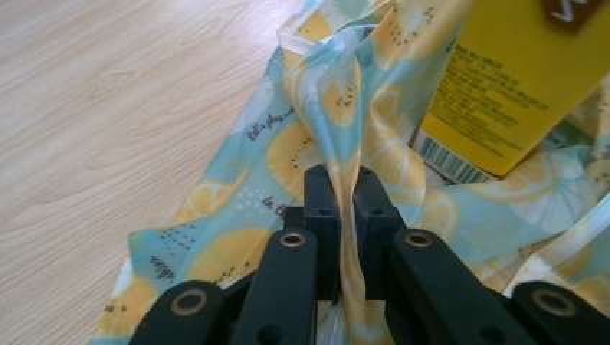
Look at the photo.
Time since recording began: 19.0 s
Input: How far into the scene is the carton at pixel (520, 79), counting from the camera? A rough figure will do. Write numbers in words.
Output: ninety-five millimetres
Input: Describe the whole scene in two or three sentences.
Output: A black two-fingered gripper holds a gathered fold of pale blue fabric printed with yellow citrus slices. A yellow carton with dark printed text and a barcode rests on the fabric at the upper right. Everything sits on a light wood-grain surface.
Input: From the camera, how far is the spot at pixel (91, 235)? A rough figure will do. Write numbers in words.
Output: one hundred fifty-six millimetres
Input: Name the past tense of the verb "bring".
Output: The past tense of "bring" is "brought".
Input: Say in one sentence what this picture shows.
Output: Black gripper fingers are pinching a fold of a light blue, lemon-patterned bag, with a yellow carton beside it.
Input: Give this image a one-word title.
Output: Gripping
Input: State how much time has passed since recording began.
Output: 19.0 seconds
